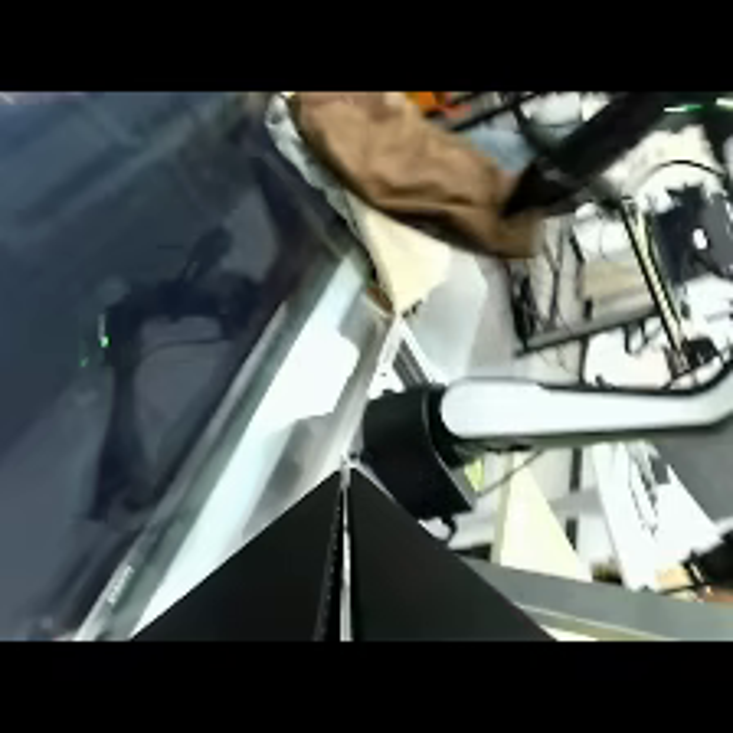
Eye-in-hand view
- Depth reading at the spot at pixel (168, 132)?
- 64.8 cm.
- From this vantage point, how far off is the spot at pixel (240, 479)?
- 62.1 cm.
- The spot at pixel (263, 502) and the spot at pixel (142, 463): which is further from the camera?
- The spot at pixel (263, 502).
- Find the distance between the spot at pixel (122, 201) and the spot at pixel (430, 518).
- 41.9 cm.
